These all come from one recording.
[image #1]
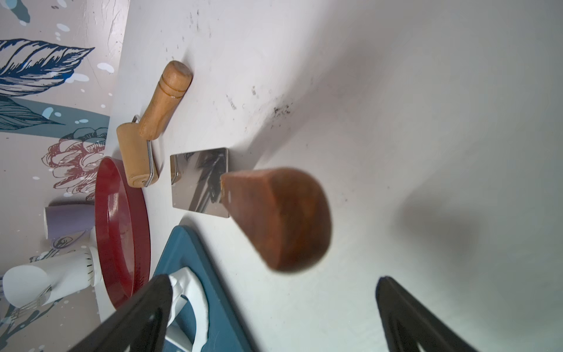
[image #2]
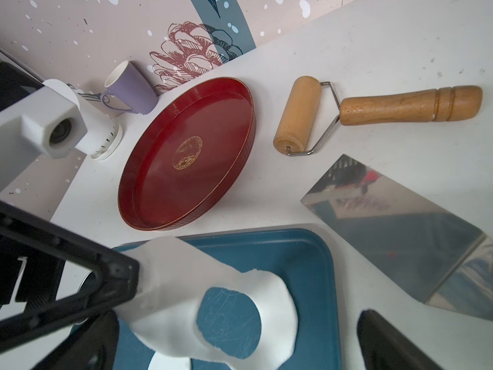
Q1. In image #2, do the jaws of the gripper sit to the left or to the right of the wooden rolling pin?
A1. left

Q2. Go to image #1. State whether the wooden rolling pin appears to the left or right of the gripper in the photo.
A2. left

